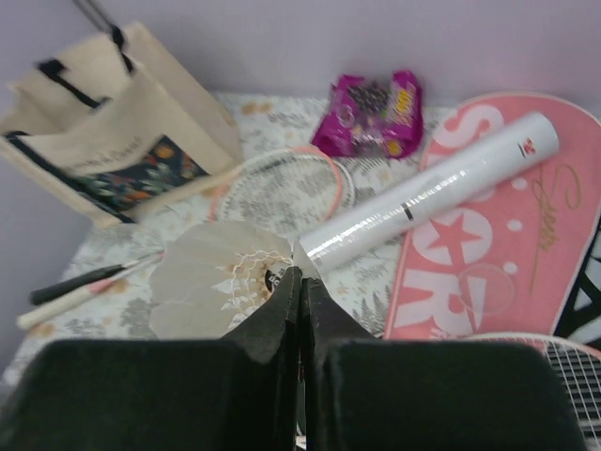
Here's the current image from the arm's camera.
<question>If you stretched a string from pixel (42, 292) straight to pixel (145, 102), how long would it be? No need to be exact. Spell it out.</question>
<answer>eighteen inches</answer>
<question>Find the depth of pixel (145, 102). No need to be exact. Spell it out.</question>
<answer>twenty-one inches</answer>
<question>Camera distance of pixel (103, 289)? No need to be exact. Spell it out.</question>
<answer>twenty-seven inches</answer>
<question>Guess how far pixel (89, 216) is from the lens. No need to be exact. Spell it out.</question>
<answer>twenty-nine inches</answer>
